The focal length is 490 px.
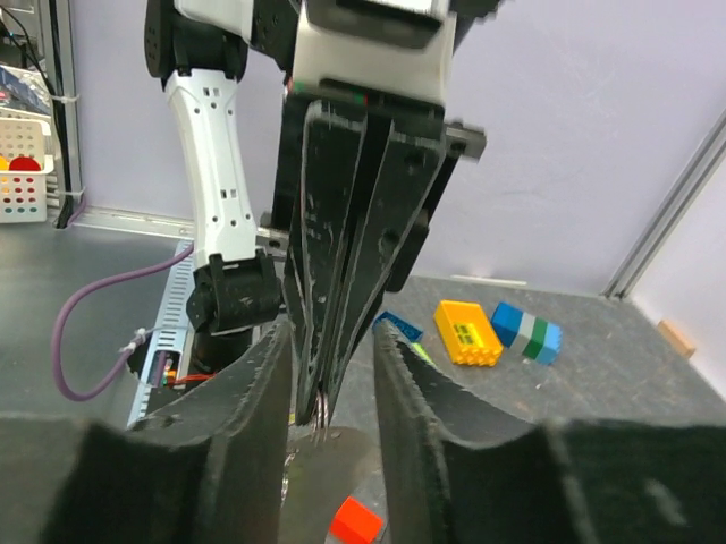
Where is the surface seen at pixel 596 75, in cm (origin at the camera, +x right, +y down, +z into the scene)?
(35.1, -29.7, 75.6)

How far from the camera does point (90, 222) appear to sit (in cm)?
71.9

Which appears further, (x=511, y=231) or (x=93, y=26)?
(x=511, y=231)

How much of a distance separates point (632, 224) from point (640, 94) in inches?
9.84

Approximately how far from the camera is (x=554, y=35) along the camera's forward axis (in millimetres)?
713

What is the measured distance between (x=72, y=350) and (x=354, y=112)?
0.493 m

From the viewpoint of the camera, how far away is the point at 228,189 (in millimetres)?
479

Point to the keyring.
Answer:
(321, 414)

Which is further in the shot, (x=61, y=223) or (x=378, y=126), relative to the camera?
(x=61, y=223)

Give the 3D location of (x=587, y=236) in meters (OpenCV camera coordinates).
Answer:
(0.417, -0.067, 0.934)

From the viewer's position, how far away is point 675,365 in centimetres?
81.0

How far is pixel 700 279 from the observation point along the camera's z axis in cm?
86.0

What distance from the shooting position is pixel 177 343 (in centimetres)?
57.1

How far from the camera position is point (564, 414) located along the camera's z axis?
646 millimetres

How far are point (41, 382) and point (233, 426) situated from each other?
1.696 feet

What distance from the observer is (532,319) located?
74.9cm

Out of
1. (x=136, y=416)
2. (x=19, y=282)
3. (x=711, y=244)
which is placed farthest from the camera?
(x=711, y=244)

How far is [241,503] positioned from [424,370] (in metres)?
0.050
